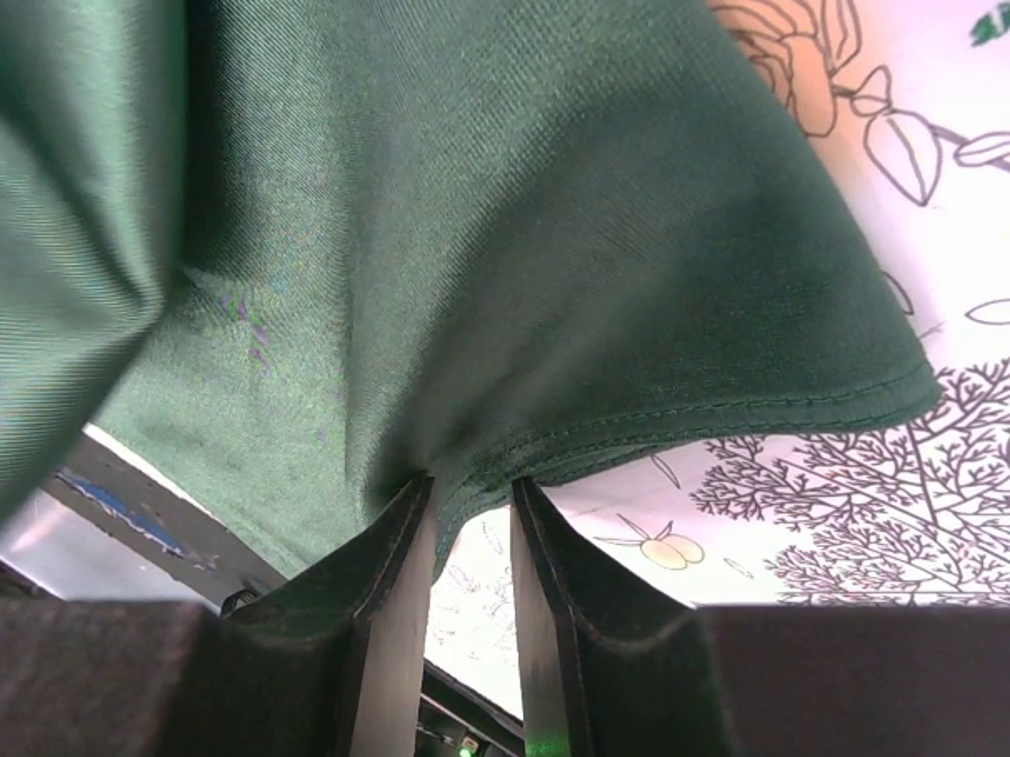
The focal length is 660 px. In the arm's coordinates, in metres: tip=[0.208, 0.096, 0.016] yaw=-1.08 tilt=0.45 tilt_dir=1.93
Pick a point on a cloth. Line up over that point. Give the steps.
Cloth: at (474, 242)
Where the gripper would land: (474, 486)
Error right in the image ≈ 0.004 m
Error up in the image ≈ 0.068 m
Image right, in the arm's axes = (cos(yaw), sin(yaw)) = (cos(-1.08), sin(-1.08)) = (0.471, -0.882)
Image up, in the arm's axes = (-sin(yaw), cos(yaw)) = (0.882, 0.471)
Move = error right × image right + error up × image up = 0.004 × (0.471, -0.882) + 0.068 × (0.882, 0.471) = (0.062, 0.029) m
Goal = tip + move = (0.208, 0.096) + (0.062, 0.029) = (0.270, 0.125) m
Length of the move = √(0.062² + 0.029²) = 0.068 m
Already lined up (within 0.02 m)? 0.068 ≥ 0.02, so no
